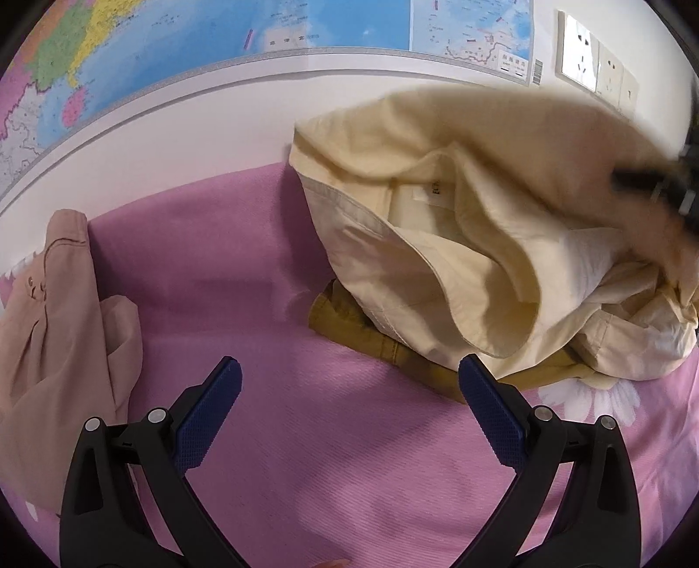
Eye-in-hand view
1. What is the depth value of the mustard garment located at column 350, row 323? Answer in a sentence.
The mustard garment located at column 350, row 323 appears at a camera distance of 16.6 cm.
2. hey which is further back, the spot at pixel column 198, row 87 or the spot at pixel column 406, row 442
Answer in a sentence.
Given the spot at pixel column 198, row 87 and the spot at pixel column 406, row 442, the farther one from the lens is the spot at pixel column 198, row 87.
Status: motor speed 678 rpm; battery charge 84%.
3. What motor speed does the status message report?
The reported motor speed is 678 rpm.
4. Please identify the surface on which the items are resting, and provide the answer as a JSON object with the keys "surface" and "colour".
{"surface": "fabric-covered bed", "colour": "pink"}
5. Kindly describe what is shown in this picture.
Two gripper fingers are positioned over a pink fabric surface bearing several garments, one of which is being lifted at the right, with a map and electrical sockets on the wall behind.
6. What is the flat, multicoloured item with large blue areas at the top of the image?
It is a map displayed on the wall.
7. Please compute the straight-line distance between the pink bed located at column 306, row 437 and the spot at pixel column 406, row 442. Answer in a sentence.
The pink bed located at column 306, row 437 and the spot at pixel column 406, row 442 sit about 5.3 cm from each other.
